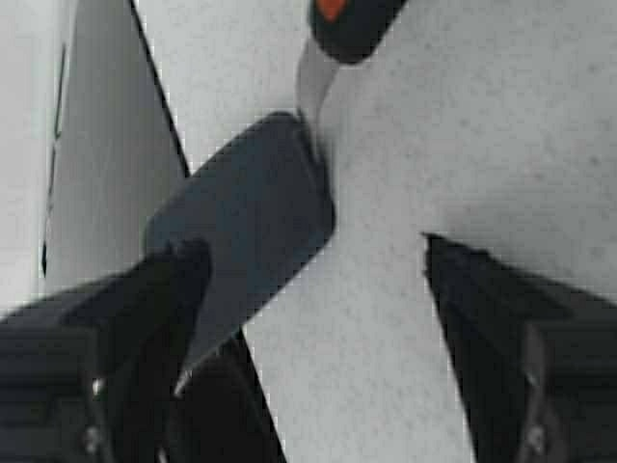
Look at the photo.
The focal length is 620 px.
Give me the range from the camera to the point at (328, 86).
17.8 cm

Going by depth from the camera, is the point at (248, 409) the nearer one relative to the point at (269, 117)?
no

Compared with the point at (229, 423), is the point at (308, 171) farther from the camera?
no

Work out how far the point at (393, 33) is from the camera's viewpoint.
17.8 cm

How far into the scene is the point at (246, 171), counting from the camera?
23.3 cm

